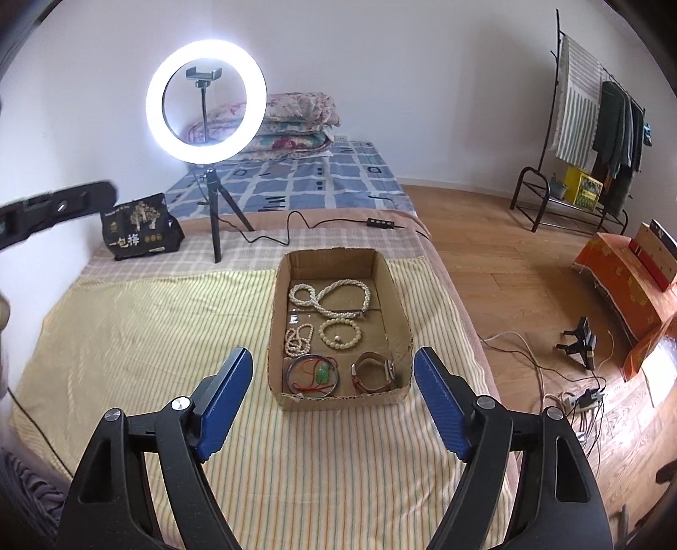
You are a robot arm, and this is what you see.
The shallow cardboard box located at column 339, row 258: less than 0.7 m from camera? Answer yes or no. Yes
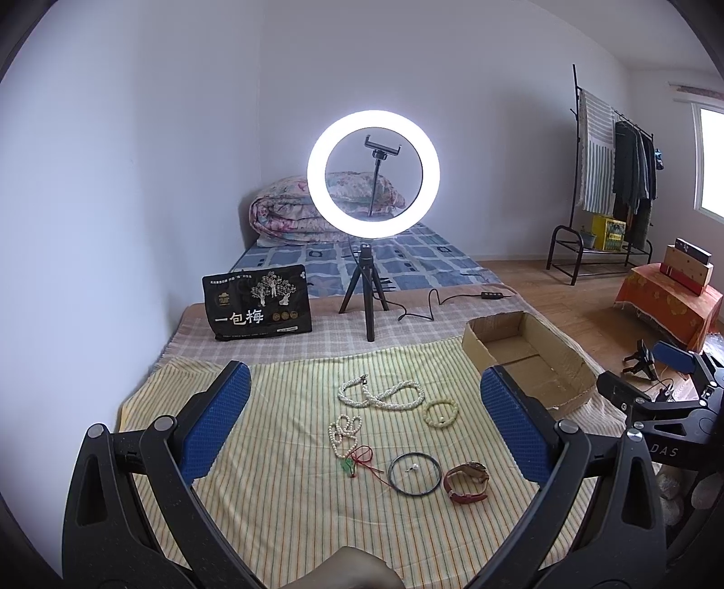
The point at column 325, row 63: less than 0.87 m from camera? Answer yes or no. No
